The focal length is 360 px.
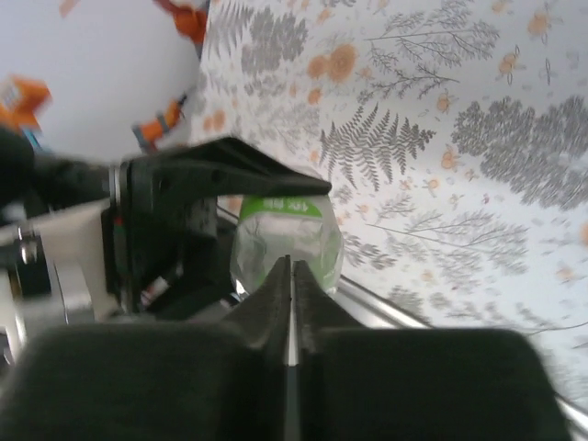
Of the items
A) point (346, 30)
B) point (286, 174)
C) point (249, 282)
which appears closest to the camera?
point (249, 282)

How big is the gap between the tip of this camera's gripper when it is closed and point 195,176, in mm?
70

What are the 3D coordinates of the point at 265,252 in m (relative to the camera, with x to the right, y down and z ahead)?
(-0.016, 0.018, 0.192)

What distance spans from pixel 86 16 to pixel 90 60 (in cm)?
7.0

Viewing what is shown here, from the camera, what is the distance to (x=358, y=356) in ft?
0.11

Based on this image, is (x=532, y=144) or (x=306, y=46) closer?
(x=532, y=144)

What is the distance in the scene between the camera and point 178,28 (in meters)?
0.72

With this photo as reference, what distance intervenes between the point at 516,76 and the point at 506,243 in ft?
0.48

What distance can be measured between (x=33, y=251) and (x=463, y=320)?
34.9cm

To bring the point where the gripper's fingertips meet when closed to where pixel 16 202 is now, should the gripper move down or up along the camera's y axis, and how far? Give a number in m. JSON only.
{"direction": "up", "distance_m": 0.028}

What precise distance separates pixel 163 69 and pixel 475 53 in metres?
0.60

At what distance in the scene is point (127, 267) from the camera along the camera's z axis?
0.18 meters

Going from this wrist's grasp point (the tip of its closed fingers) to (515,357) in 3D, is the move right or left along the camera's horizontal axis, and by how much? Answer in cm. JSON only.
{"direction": "right", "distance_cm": 2.2}

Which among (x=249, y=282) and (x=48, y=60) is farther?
(x=48, y=60)

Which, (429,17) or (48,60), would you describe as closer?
(429,17)

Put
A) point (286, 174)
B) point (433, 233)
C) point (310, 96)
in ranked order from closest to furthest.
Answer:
point (286, 174), point (433, 233), point (310, 96)

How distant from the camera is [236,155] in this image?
0.22 meters

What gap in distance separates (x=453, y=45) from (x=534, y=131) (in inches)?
4.67

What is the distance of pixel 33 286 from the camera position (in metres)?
0.13

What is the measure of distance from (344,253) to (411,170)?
0.13 m

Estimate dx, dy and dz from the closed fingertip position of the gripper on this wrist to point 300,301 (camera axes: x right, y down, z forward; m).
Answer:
(0.003, 0.003, -0.054)

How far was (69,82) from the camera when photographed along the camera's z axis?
0.63 metres

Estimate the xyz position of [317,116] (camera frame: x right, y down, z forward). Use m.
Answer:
(0.029, -0.138, 0.485)

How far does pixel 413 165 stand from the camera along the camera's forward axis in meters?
0.39

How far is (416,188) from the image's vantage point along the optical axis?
38.3cm

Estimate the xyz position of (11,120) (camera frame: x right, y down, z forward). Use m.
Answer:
(-0.468, -0.162, 0.589)

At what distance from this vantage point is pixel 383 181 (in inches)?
16.22
